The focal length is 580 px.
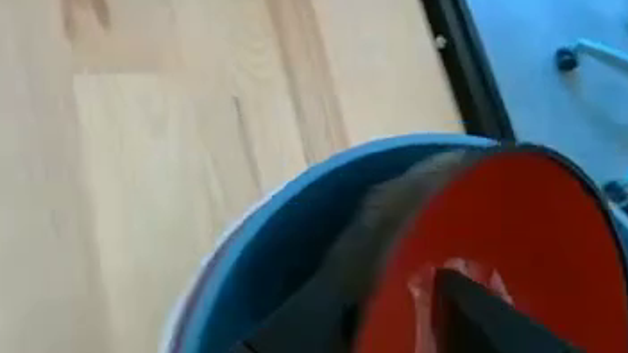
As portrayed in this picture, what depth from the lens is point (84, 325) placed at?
0.712 ft

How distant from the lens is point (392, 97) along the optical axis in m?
0.306

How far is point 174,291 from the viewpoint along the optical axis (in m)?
0.232

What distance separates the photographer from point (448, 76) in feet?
1.081

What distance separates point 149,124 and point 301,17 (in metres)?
0.102

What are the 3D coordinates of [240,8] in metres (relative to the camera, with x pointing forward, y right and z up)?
(0.295, -0.037, 0.084)

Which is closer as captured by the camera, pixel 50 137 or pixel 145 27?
pixel 50 137

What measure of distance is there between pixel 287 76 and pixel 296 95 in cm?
1.1

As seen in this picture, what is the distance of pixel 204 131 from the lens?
0.861 feet

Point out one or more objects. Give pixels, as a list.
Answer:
- small dark red bowl (509, 296)

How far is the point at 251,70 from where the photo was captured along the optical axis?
28.3 cm

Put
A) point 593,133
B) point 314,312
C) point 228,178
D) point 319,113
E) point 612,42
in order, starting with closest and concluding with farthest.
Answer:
point 314,312 → point 228,178 → point 319,113 → point 593,133 → point 612,42

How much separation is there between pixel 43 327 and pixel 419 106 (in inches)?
8.07

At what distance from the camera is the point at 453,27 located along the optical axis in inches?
13.28

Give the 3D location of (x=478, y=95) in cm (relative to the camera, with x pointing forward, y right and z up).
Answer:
(32.4, 9.3, 4.5)

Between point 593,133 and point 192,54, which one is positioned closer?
point 192,54

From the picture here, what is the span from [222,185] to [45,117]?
0.253ft

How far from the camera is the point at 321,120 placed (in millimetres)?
285
